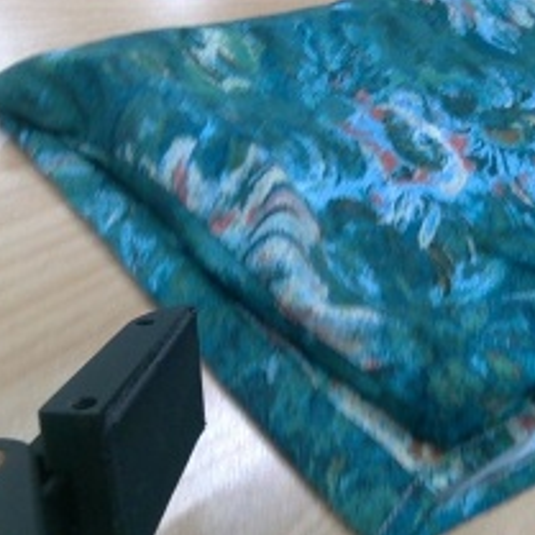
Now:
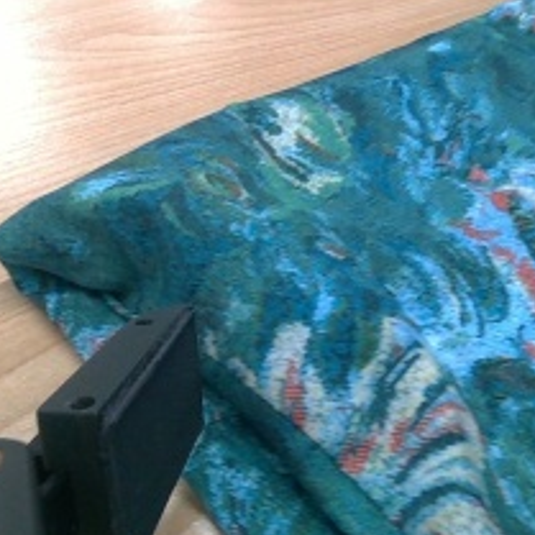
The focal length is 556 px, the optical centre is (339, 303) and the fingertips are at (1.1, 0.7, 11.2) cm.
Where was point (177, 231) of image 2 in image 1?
[111, 79]
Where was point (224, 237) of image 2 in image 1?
[144, 85]
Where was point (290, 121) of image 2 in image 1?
[212, 41]
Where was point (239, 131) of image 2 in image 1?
[171, 42]
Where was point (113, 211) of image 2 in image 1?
[69, 69]
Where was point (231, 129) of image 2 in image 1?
[165, 39]
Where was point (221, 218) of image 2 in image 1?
[143, 76]
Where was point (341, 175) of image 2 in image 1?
[249, 82]
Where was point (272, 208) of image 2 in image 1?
[187, 84]
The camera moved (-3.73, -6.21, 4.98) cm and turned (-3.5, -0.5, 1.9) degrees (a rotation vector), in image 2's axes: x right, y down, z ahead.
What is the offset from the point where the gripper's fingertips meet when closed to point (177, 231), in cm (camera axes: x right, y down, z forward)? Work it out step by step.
Match in image 1: (111, 79)
Lens distortion: small
Without the rotation = (111, 79) rotated by (3.5, 0.5, -1.9) degrees = (103, 47)
Shift in y = 47 − 231 = -184 px
Pixels from centre = 47 − 303 = -256 px
Depth = (focal length × move down − pixels from centre × move ahead) / shift = (556 × (-6.21) − (-256) × 4.98) / (-184) = (-3452.76 − (-1274.88)) / (-184) = -2177.88 / (-184) = 11.8 cm
Right of the camera = (x − centre x) × depth / focal length = (177 − 339) × 11.8 / 556 = -3.4 cm
Down from the camera = (y − centre y) × depth / focal length = (231 − 303) × 11.8 / 556 = -1.5 cm
Offset = (right, down, depth) − fingertips = (-3.4, -1.5, 11.8) − (1.1, 0.7, 11.2) = (-4.5, -2.2, 0.6) cm
Is that point where the fingertips would close? no
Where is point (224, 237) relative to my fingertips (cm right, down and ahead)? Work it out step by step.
Match in image 1: (144, 85)
Lens distortion: small
Without the rotation = (144, 85) rotated by (3.5, 0.5, -1.9) degrees = (137, 52)
Shift in y = 52 − 237 = -185 px
Pixels from centre = 52 − 303 = -251 px
Depth = (focal length × move down − pixels from centre × move ahead) / shift = (556 × (-6.21) − (-251) × 4.98) / (-185) = (-3452.76 − (-1249.98)) / (-185) = -2202.78 / (-185) = 11.9 cm
Right of the camera = (x − centre x) × depth / focal length = (224 − 339) × 11.9 / 556 = -2.5 cm
Down from the camera = (y − centre y) × depth / focal length = (237 − 303) × 11.9 / 556 = -1.4 cm
Offset = (right, down, depth) − fingertips = (-2.5, -1.4, 11.9) − (1.1, 0.7, 11.2) = (-3.6, -2.1, 0.7) cm
Is that point where the fingertips would close? maybe
